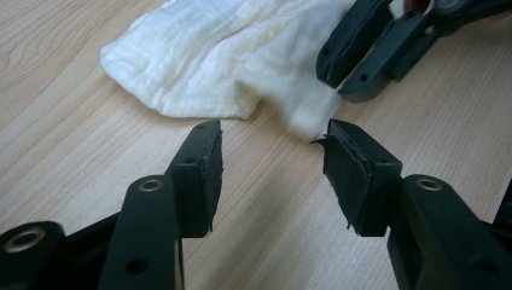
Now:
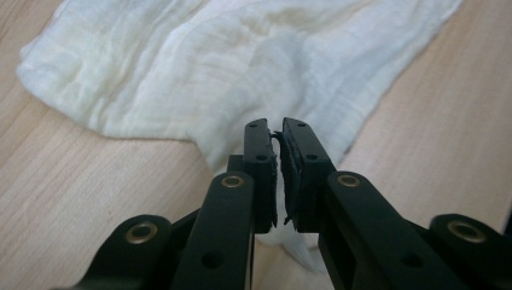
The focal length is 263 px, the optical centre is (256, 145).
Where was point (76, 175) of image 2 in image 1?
[128, 146]
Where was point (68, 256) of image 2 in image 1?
[110, 210]
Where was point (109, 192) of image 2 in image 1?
[152, 162]
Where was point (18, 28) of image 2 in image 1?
[103, 32]
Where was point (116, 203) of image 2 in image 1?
[157, 172]
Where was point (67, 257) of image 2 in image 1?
[109, 211]
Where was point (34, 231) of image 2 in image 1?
[86, 185]
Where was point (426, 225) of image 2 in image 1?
hidden
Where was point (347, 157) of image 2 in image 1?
hidden
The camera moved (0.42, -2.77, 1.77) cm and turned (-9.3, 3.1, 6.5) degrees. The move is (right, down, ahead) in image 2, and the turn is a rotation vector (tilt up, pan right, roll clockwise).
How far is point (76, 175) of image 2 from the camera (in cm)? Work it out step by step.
Match in image 1: (128, 146)
Lens distortion: small
Without the rotation = (128, 146) rotated by (9.3, -3.1, -6.5) degrees = (107, 118)
Shift in y = 118 - 175 = -57 px
Pixels from centre = 118 - 145 = -27 px
Depth = (focal length * move down - pixels from centre * move ahead) / shift = (263 * (-2.77) - (-27) * 1.77) / (-57) = (-728.51 - (-47.79)) / (-57) = -680.72 / (-57) = 11.9 cm
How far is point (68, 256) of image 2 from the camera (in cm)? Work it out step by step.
Match in image 1: (110, 210)
Lens distortion: small
Without the rotation = (110, 210) rotated by (9.3, -3.1, -6.5) degrees = (102, 184)
Shift in y = 184 - 256 = -72 px
Pixels from centre = 184 - 145 = 39 px
Depth = (focal length * move down - pixels from centre * move ahead) / shift = (263 * (-2.77) - 39 * 1.77) / (-72) = (-728.51 - 69.03) / (-72) = -797.54 / (-72) = 11.1 cm
